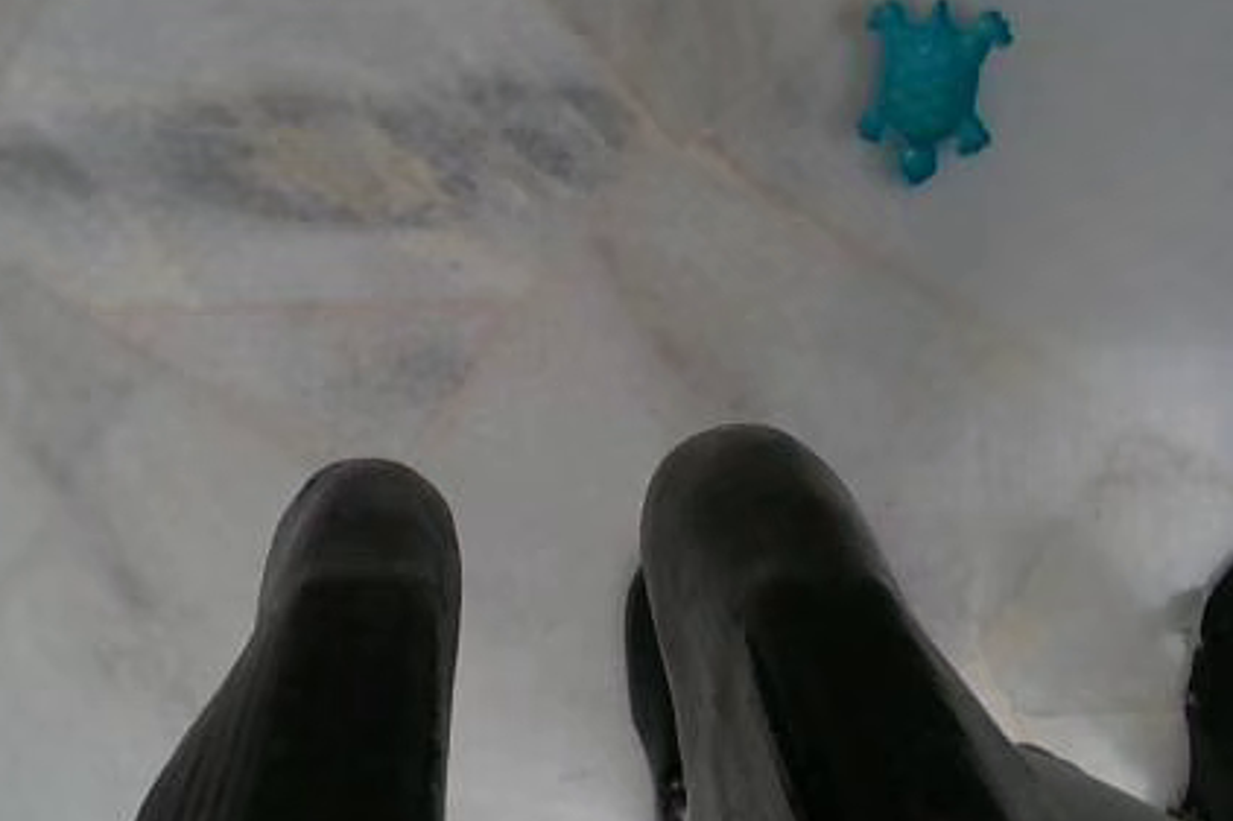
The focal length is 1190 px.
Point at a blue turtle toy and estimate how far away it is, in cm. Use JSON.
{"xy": [927, 59], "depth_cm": 59.5}
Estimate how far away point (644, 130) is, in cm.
62.8
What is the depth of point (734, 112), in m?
0.623
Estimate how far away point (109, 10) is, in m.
0.654
